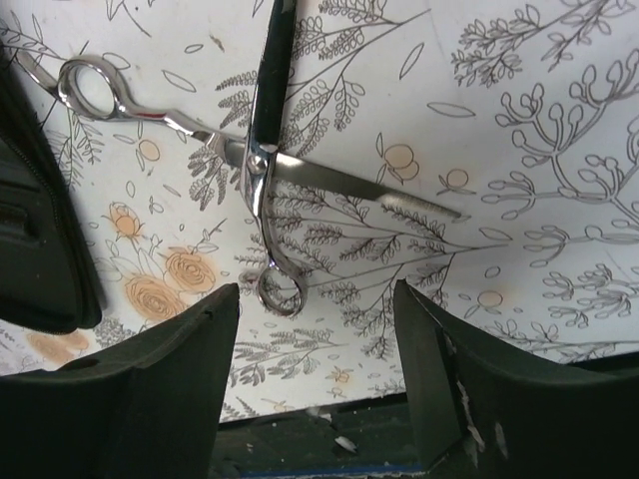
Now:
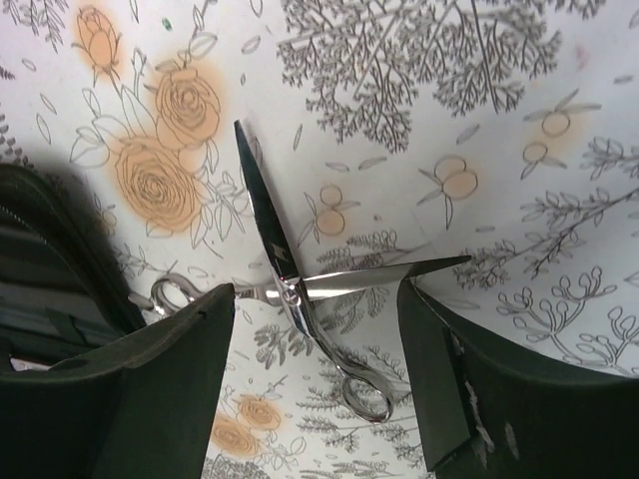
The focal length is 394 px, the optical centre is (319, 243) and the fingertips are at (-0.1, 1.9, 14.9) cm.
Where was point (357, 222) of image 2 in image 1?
out of view
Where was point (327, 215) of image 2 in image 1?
out of view
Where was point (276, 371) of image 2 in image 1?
[212, 213]
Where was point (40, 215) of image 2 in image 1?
out of view
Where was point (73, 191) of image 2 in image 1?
out of view
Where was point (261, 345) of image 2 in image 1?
[196, 176]
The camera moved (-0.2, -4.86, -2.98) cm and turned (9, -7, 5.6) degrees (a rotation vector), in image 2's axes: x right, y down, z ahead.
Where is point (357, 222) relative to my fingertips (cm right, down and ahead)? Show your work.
In image 1: out of view, so can't triangulate
Depth ≈ 14.3 cm
Right of the camera = (x - centre x) · depth / focal length = (357 - 319) · 14.3 / 394 = 1.4 cm
Down from the camera = (y - centre y) · depth / focal length = (222 - 243) · 14.3 / 394 = -0.8 cm
Offset = (right, down, depth) - fingertips = (1.4, -0.8, 14.3) - (-0.1, 1.9, 14.9) = (1.5, -2.7, -0.6) cm
If I closed now, would that point be between the fingertips? no
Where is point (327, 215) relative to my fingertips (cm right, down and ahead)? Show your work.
In image 1: out of view, so can't triangulate
Depth ≈ 14.5 cm
Right of the camera = (x - centre x) · depth / focal length = (327 - 319) · 14.5 / 394 = 0.3 cm
Down from the camera = (y - centre y) · depth / focal length = (215 - 243) · 14.5 / 394 = -1.0 cm
Offset = (right, down, depth) - fingertips = (0.3, -1.0, 14.5) - (-0.1, 1.9, 14.9) = (0.4, -2.9, -0.4) cm
If I closed now, would that point be between the fingertips? no
